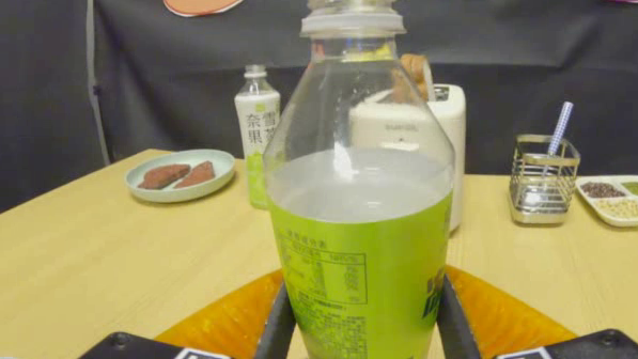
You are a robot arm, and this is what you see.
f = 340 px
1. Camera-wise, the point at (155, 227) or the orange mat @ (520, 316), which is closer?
The orange mat @ (520, 316)
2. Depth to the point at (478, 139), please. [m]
~0.614 meters
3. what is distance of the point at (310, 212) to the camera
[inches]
~3.7 inches
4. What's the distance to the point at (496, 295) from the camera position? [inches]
~4.3 inches
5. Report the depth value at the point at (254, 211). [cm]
~47.2 centimeters
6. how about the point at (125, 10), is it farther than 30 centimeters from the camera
Yes
